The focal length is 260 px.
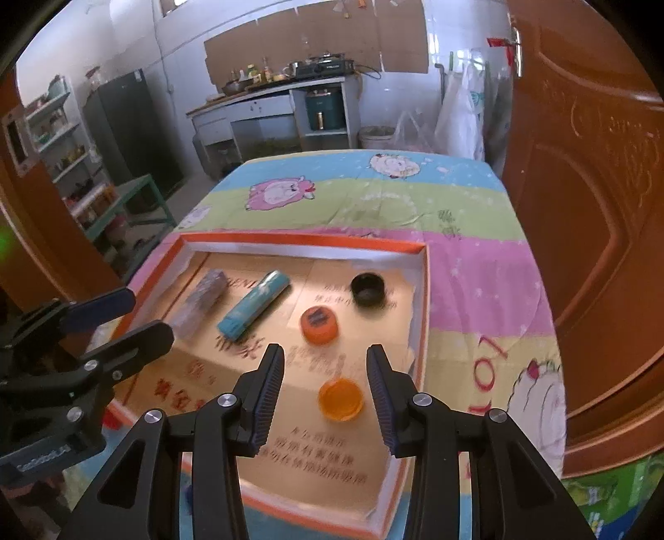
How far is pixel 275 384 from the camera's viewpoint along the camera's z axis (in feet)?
0.33

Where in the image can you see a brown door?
(589, 187)

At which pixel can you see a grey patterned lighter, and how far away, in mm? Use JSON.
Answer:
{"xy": [203, 301], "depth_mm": 232}

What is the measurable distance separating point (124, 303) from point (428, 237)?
0.960 ft

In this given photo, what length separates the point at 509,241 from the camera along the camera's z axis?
0.25 m

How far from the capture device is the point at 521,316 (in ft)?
0.61

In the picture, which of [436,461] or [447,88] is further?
[447,88]

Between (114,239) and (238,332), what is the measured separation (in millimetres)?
2081

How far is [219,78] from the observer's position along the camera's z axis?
5.066 ft

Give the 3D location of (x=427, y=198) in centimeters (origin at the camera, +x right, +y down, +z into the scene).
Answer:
(13.7, -11.8, 32.0)

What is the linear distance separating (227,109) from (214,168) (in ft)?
1.94

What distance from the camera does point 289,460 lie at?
0.475ft

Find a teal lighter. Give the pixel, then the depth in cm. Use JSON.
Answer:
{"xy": [255, 303], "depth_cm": 22.1}

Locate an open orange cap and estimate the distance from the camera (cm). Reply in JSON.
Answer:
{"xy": [340, 400], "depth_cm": 15.8}

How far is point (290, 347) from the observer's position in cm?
19.8

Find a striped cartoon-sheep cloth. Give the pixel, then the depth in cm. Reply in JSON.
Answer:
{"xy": [477, 258], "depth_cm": 23.9}

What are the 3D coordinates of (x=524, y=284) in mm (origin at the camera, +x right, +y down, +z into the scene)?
(203, 0, 207)

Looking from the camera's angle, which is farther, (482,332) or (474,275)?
(474,275)

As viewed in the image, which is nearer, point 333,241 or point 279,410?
point 279,410

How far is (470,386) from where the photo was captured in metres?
0.16

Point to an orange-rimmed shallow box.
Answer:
[419, 316]

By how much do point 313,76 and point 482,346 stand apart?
1542mm

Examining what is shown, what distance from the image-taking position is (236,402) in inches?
2.96
